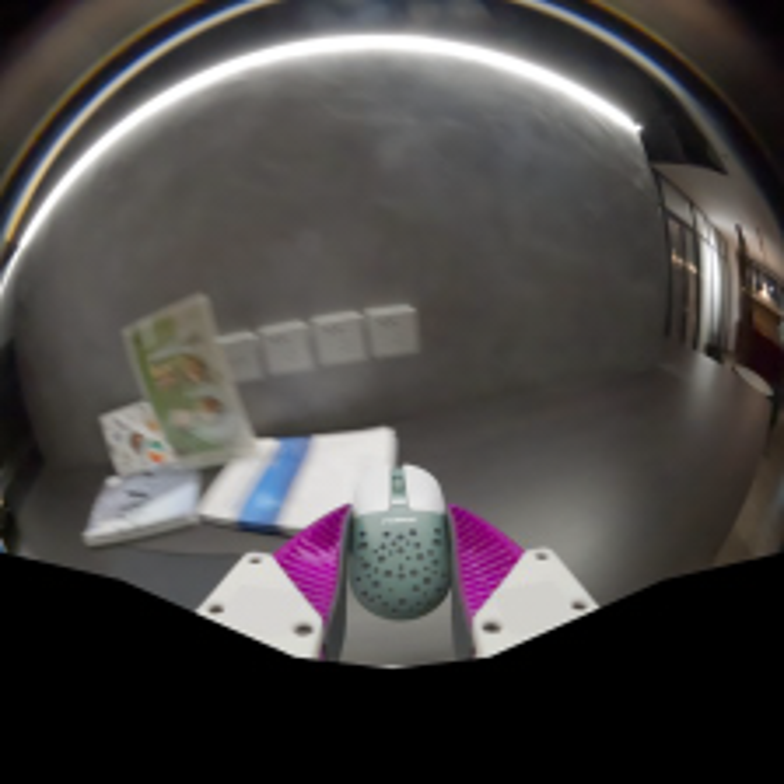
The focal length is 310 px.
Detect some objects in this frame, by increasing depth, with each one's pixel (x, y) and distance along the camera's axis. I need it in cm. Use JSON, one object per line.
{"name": "white and blue towel", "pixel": [285, 484], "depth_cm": 44.3}
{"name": "green book", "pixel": [176, 362], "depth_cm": 44.4}
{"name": "white wall socket", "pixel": [239, 351], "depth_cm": 53.1}
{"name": "white wall socket", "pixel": [285, 344], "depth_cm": 54.5}
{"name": "white wall socket", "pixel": [341, 334], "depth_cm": 55.9}
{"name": "white wall socket", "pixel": [393, 327], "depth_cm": 57.2}

